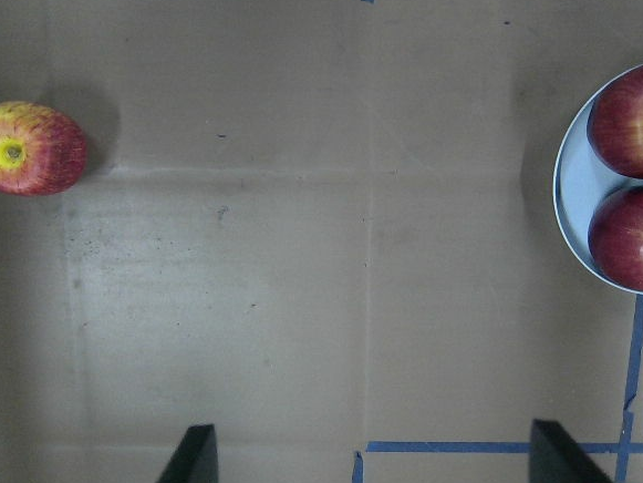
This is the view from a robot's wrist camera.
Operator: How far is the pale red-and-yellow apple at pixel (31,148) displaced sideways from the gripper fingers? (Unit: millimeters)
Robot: left by 218
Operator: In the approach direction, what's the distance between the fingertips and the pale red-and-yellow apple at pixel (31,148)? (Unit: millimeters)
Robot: 198
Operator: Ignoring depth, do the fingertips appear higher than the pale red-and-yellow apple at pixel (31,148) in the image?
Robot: no
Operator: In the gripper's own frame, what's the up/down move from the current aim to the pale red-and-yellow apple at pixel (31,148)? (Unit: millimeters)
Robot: up by 107
